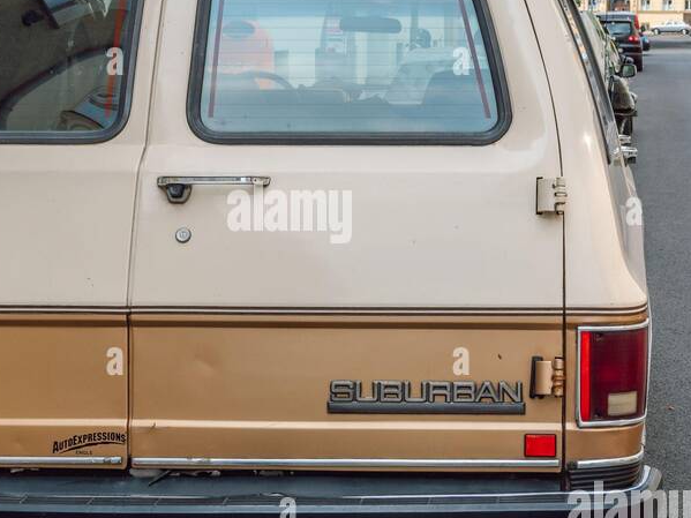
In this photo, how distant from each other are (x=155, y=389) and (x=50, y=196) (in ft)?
1.66

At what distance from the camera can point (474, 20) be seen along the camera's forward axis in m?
4.12

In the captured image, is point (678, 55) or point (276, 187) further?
point (678, 55)

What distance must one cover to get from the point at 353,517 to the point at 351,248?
23.5 inches

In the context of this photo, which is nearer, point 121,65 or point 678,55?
point 121,65

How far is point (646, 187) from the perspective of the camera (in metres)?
18.6

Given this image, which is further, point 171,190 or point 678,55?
point 678,55

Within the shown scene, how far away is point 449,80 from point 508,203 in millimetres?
358

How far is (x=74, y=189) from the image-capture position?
3.96 meters

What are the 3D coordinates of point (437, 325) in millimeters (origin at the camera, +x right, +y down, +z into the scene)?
(204, 148, 3860)

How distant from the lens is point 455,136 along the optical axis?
3.99 metres

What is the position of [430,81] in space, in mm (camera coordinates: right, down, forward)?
(199, -415, 4077)

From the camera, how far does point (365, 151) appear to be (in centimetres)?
397

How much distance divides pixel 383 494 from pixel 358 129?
840 mm

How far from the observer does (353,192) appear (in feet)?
12.9

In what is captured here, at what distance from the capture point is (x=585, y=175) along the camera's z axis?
155 inches

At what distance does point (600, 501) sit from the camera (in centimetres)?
385

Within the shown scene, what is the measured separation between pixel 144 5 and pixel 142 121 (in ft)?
0.97

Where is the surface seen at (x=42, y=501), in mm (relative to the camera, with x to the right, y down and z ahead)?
(-664, 530, 3791)

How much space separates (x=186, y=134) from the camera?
4.00m

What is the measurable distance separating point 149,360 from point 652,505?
118 cm
